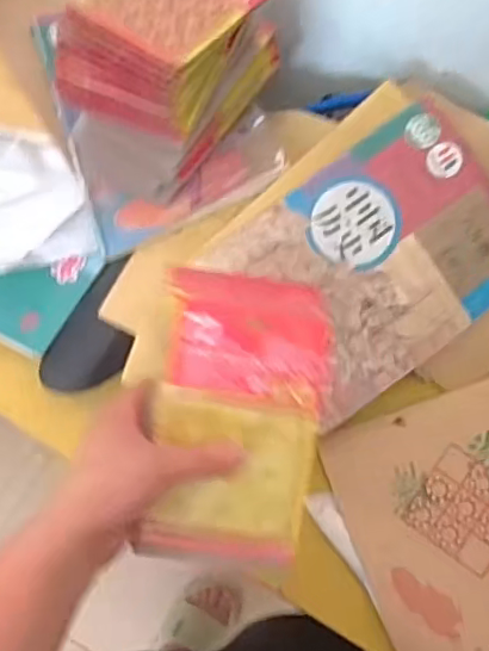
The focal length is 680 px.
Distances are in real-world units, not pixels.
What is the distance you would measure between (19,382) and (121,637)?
2.437ft

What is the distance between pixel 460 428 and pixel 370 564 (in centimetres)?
14.0

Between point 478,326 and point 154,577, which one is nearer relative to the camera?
point 478,326

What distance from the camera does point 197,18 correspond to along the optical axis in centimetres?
49.8

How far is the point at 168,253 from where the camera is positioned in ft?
1.96

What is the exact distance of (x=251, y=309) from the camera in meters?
0.43

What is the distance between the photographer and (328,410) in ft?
1.89

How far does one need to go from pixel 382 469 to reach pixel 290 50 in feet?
1.39

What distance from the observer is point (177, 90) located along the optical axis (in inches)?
18.99

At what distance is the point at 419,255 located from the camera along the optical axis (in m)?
0.58

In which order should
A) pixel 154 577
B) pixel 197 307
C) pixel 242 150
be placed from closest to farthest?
pixel 197 307, pixel 242 150, pixel 154 577

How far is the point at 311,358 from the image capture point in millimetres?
428

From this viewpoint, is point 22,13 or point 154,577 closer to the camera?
point 22,13

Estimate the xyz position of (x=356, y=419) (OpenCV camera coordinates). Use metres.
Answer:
(0.097, 0.081, 0.591)

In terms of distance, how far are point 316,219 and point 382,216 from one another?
5.6 cm

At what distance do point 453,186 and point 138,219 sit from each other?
10.88 inches

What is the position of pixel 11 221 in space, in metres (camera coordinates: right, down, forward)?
(-0.216, -0.097, 0.632)

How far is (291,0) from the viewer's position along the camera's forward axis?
0.65 metres

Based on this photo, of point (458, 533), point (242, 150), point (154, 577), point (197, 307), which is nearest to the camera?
point (197, 307)

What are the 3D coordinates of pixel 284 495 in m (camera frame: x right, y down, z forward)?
(0.025, 0.105, 0.420)

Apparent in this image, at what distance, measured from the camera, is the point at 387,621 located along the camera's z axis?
1.786 ft

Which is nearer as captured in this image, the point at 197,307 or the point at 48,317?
the point at 197,307

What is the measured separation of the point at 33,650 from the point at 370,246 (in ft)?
1.29
